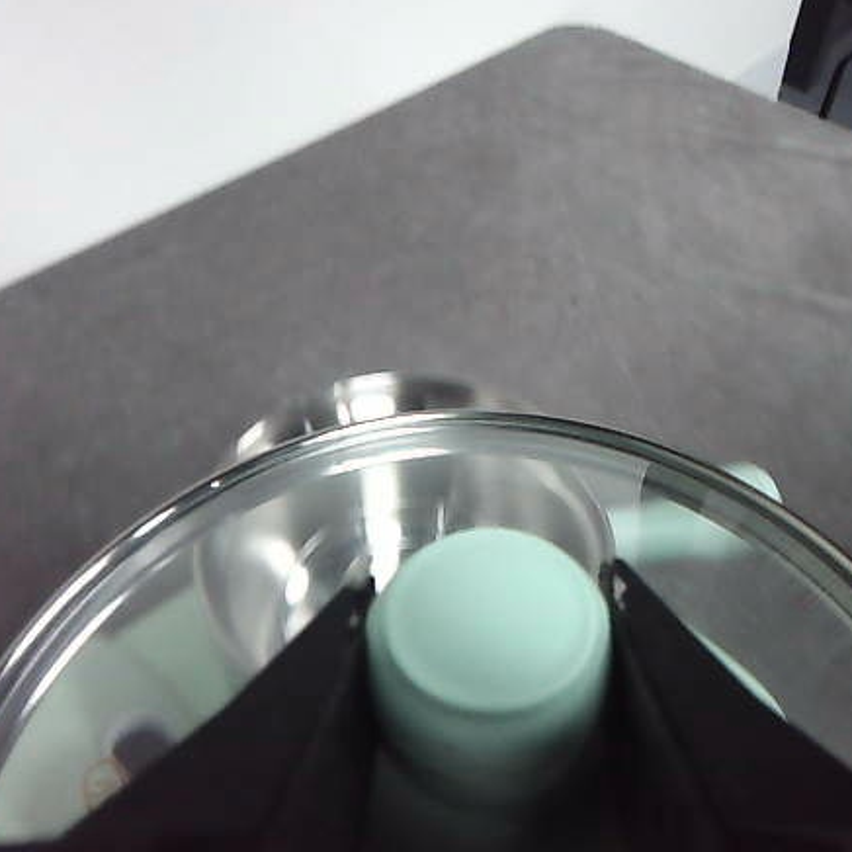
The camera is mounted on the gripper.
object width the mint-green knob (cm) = 2.6
